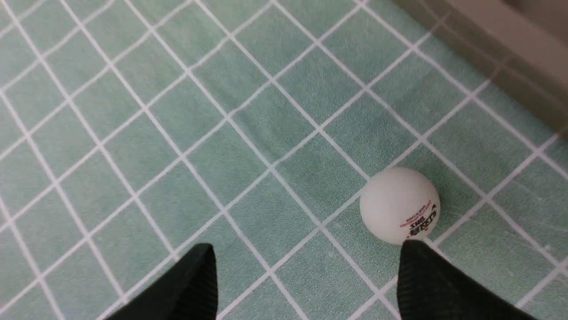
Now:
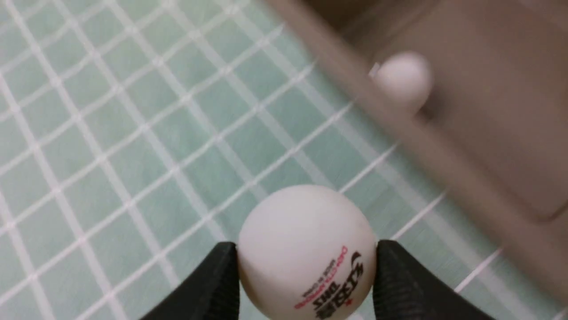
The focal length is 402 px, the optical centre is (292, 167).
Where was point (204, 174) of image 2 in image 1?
[220, 74]
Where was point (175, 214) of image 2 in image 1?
[193, 115]
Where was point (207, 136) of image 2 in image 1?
[218, 34]
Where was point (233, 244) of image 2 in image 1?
on the gripper
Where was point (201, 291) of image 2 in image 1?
on the gripper
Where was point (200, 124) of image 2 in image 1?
[211, 23]
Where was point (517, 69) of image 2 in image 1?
out of view
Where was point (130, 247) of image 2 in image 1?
[151, 150]
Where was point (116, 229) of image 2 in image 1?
[135, 133]
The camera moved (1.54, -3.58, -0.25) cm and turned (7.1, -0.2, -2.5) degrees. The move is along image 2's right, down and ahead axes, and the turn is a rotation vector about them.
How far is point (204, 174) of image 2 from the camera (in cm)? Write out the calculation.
In image 1: (220, 74)
Lens distortion: small
With the camera's turn undone = (220, 74) rotated by (-7.1, 0.2, 2.5) degrees = (226, 122)
Parallax in y = 122 - 174 = -52 px
Pixels from centre = 122 - 167 = -45 px
Depth = (focal length * move down - pixels from centre * move ahead) / parallax = (402 * (-3.58) - (-45) * (-0.25)) / (-52) = (-1439.16 - 11.25) / (-52) = -1450.41 / (-52) = 27.9 cm
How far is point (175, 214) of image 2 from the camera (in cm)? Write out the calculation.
In image 1: (193, 115)
Lens distortion: small
With the camera's turn undone = (193, 115) rotated by (-7.1, 0.2, 2.5) degrees = (197, 161)
Parallax in y = 161 - 214 = -53 px
Pixels from centre = 161 - 167 = -6 px
Depth = (focal length * move down - pixels from centre * move ahead) / parallax = (402 * (-3.58) - (-6) * (-0.25)) / (-53) = (-1439.16 - 1.5) / (-53) = -1440.66 / (-53) = 27.2 cm
